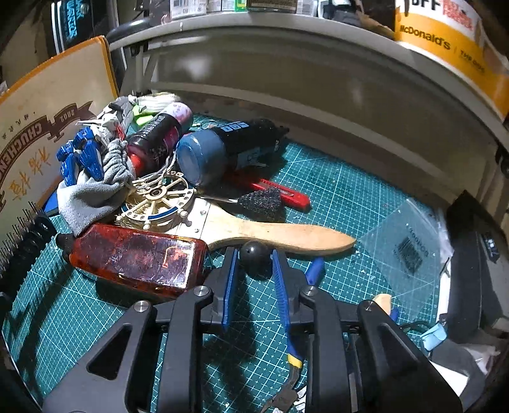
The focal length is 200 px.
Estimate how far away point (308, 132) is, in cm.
22.8
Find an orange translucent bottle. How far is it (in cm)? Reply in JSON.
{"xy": [137, 257], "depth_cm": 9.0}
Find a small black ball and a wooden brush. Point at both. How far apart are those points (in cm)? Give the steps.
Small black ball: at (255, 256), depth ≈ 11.7 cm
Wooden brush: at (270, 231), depth ≈ 13.2 cm
Gap in the image plane ≈ 1.7 cm
Depth gap = 13.2 - 11.7 = 1.5 cm
Total distance = √(gap in the image plane² + depth gap²) = √(1.7² + 1.5²) = 2.3 cm
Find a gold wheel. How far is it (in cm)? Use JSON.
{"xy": [156, 203], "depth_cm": 13.4}
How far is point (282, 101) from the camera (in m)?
0.240
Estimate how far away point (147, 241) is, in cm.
9.6
